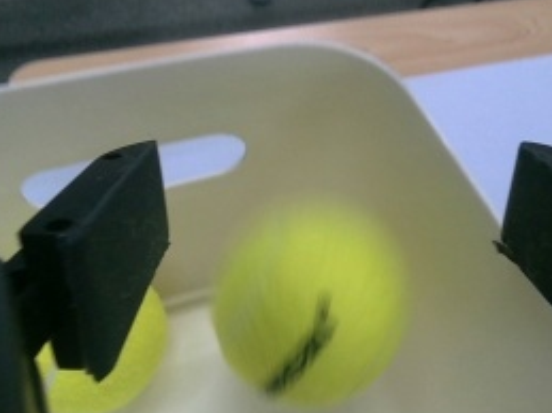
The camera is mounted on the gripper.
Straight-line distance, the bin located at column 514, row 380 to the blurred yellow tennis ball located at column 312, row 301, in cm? 6.5
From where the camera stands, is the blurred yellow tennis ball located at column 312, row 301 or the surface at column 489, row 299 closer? surface at column 489, row 299
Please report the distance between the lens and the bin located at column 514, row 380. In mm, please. 129
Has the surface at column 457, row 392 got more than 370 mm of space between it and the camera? No.
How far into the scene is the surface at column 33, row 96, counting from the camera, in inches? 5.8
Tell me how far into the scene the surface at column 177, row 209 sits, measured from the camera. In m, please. 0.209
